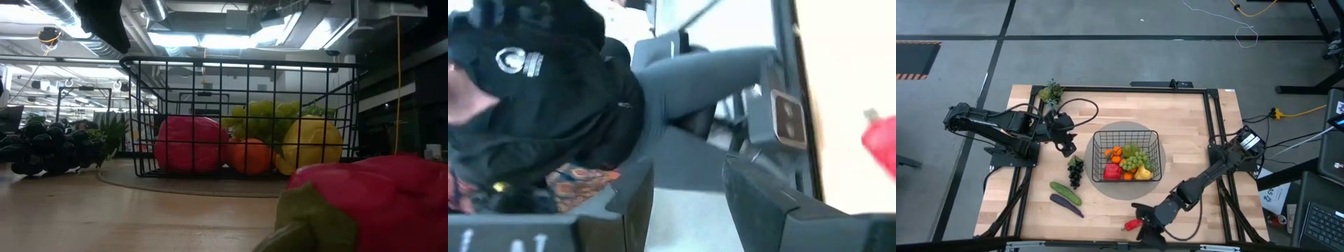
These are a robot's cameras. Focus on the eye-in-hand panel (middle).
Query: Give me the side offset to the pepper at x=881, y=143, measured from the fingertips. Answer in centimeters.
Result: 13.0 cm right
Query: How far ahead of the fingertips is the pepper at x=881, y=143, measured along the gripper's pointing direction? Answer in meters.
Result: roughly 0.040 m
